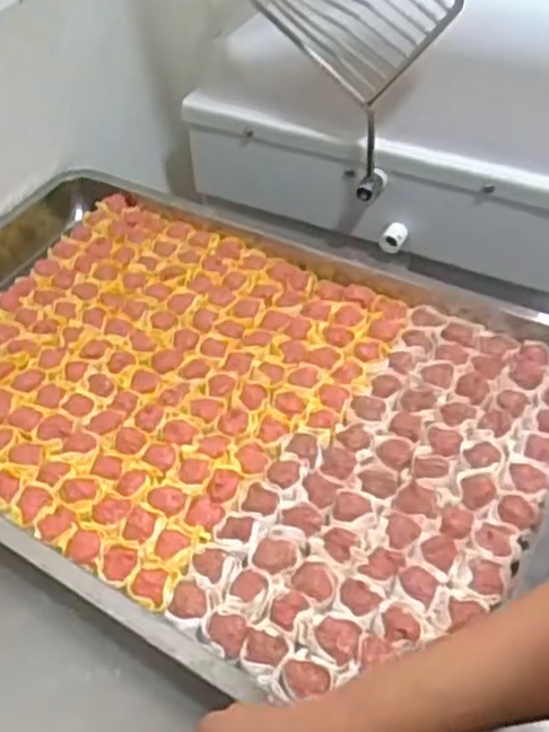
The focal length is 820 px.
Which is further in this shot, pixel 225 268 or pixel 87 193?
pixel 87 193

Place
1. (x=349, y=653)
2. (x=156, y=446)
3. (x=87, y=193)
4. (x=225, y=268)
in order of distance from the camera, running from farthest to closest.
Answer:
1. (x=87, y=193)
2. (x=225, y=268)
3. (x=156, y=446)
4. (x=349, y=653)

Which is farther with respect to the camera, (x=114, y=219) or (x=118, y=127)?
(x=118, y=127)

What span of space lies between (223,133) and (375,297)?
0.947ft

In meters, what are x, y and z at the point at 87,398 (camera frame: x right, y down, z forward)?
(-0.151, 0.026, 0.659)

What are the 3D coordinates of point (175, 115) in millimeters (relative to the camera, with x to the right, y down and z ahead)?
(-121, -309, 978)

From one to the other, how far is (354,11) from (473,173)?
18.5cm

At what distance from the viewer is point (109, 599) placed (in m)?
0.53

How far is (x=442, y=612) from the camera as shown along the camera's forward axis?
537 mm

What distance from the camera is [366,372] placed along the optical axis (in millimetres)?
673

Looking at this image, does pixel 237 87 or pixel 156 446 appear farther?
pixel 237 87

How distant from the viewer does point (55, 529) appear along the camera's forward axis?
1.906 ft

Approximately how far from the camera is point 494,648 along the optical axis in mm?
401

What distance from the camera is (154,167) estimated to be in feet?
3.19

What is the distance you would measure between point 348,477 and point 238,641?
0.462ft

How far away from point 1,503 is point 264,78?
519 millimetres

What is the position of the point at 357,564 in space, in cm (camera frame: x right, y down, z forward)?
(5.2, 12.6, 56.4)

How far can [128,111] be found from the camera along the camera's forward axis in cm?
91.3

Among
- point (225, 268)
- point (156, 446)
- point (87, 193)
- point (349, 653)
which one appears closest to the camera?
point (349, 653)

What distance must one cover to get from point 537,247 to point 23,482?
520mm

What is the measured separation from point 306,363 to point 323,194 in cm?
26.5

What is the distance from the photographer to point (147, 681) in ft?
1.80

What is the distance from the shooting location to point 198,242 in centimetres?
77.8
